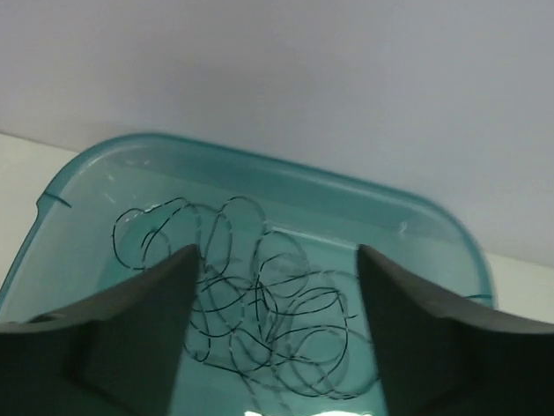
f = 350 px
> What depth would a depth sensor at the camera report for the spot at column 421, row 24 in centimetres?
16.9
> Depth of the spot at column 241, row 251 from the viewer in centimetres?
35.0
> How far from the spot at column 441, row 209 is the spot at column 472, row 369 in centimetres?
27.7
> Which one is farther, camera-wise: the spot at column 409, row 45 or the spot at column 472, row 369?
spot at column 409, row 45
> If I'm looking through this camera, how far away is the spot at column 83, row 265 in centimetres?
30.4
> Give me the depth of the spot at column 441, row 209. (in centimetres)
31.1
